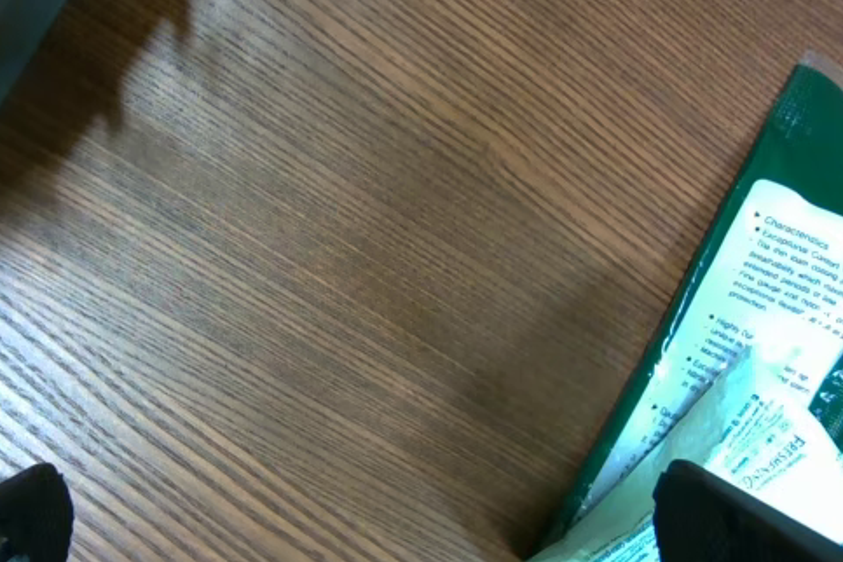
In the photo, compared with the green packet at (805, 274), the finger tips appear lower.
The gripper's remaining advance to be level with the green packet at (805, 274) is 9.0 centimeters.
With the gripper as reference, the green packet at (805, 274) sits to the right.
